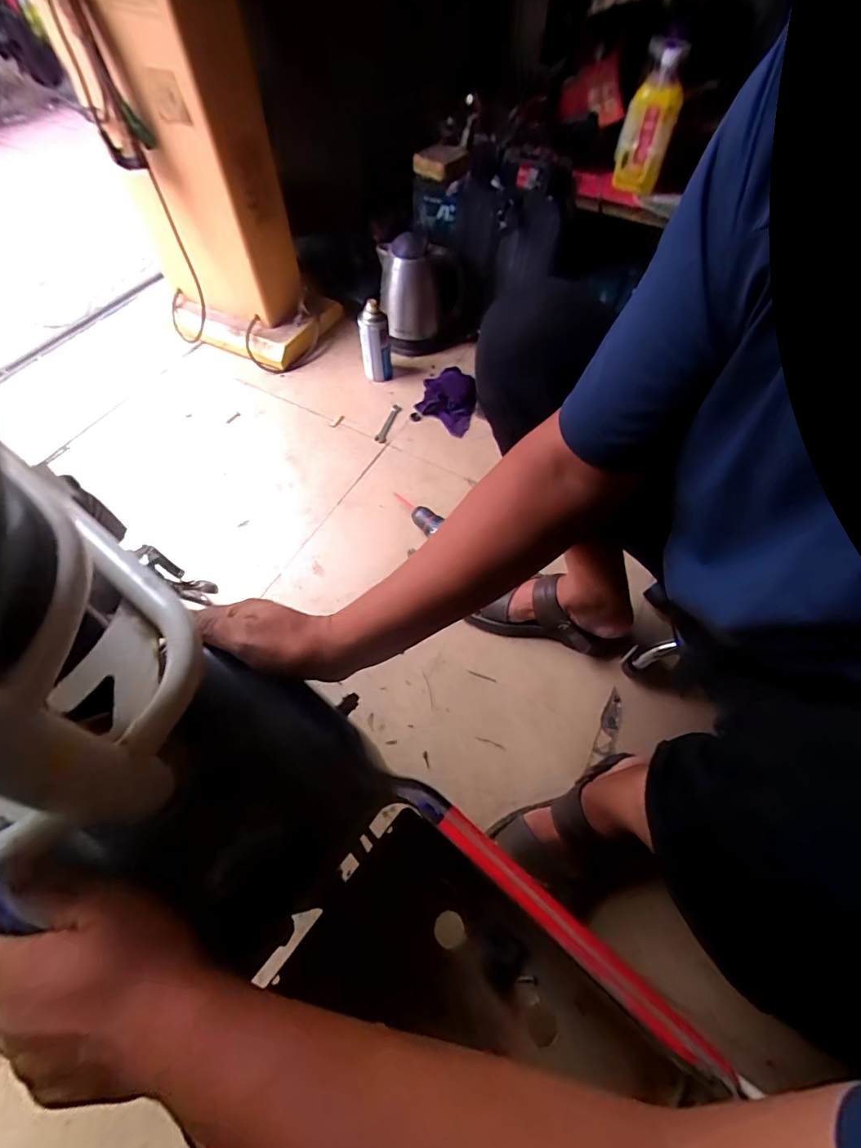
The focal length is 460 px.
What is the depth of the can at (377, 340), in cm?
102.1
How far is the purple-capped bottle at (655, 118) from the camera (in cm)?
96.0
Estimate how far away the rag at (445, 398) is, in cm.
103.4
